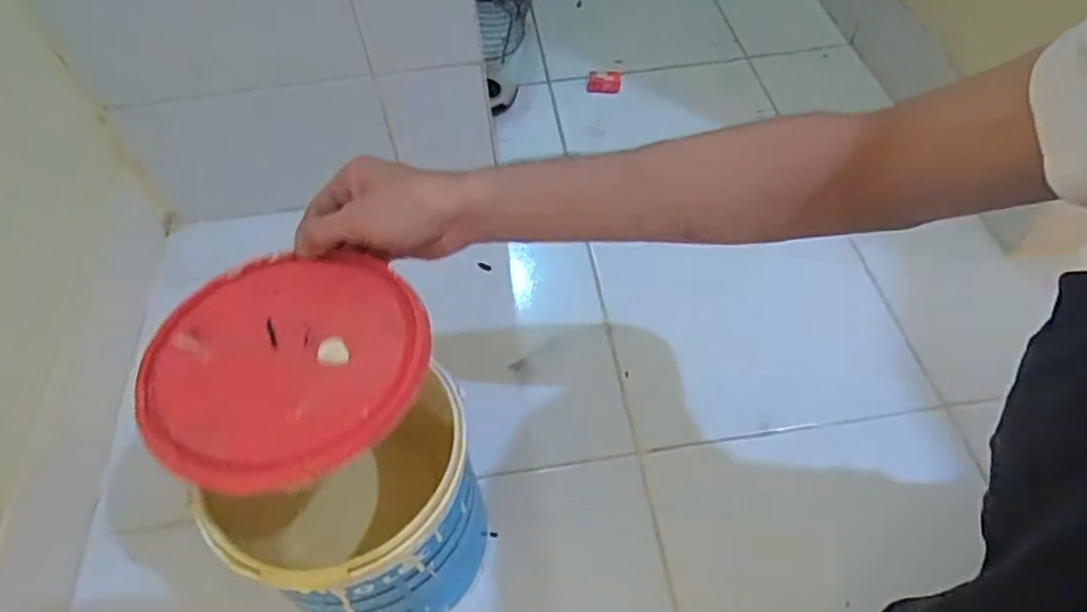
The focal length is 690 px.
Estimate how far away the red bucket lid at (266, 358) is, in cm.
42.3
